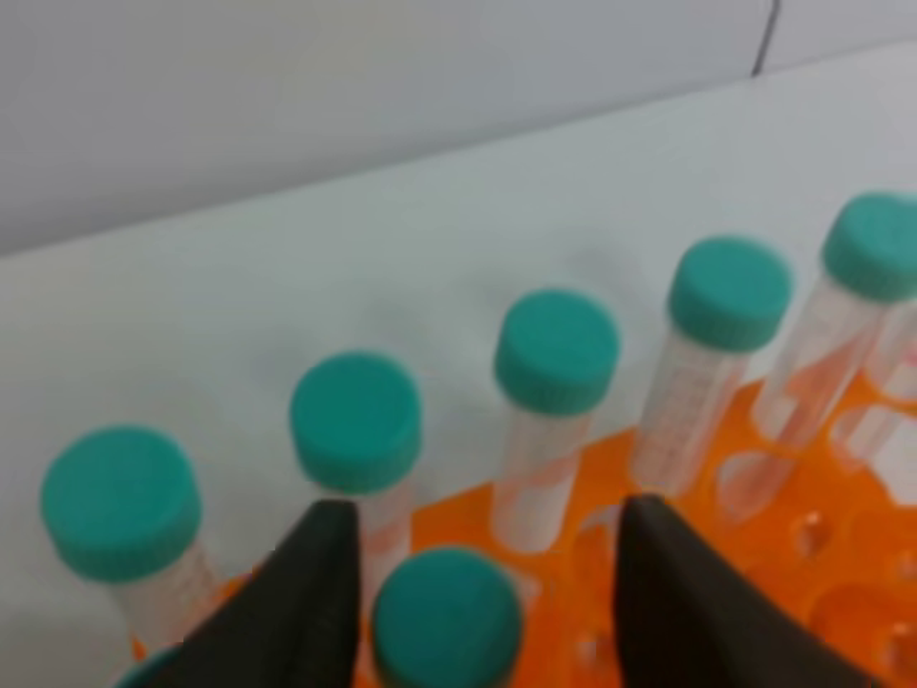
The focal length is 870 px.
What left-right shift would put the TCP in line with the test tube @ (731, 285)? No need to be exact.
right: 6 cm
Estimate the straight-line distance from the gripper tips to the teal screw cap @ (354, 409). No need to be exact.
6 cm
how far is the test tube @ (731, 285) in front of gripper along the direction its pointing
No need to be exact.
8 cm
